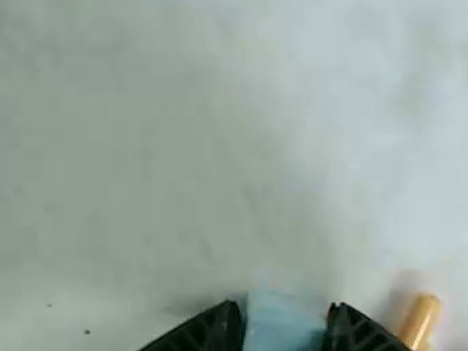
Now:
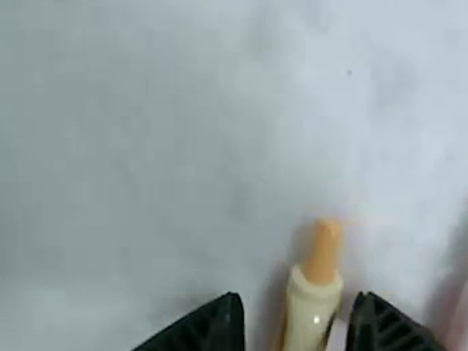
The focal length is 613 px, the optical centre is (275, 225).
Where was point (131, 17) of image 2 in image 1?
[277, 40]
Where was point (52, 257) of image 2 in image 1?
[159, 265]
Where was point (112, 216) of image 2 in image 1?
[225, 231]
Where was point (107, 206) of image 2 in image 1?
[221, 221]
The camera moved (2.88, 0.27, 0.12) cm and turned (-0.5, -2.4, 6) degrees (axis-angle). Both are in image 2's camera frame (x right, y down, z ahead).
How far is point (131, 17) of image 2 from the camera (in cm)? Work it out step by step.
Match in image 1: (277, 40)
Lens distortion: small
With the camera's turn undone = (277, 40) rotated by (0.5, 2.4, -6) degrees = (283, 34)
Shift in x = 283 - 131 = 152 px
Pixels from centre = 283 - 275 = 8 px
Depth = (focal length × move right - pixels from centre × move ahead) / shift = (613 × 2.88 - 8 × 0.12) / 152 = (1765.44 - 0.96) / 152 = 1764.48 / 152 = 11.6 cm
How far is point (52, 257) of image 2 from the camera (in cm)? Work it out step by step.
Match in image 1: (159, 265)
Lens distortion: small
With the camera's turn undone = (159, 265) rotated by (0.5, 2.4, -6) degrees = (190, 270)
Shift in x = 190 - 52 = 138 px
Pixels from centre = 190 - 275 = -85 px
Depth = (focal length × move right - pixels from centre × move ahead) / shift = (613 × 2.88 - (-85) × 0.12) / 138 = (1765.44 - (-10.2)) / 138 = 1775.64 / 138 = 12.9 cm
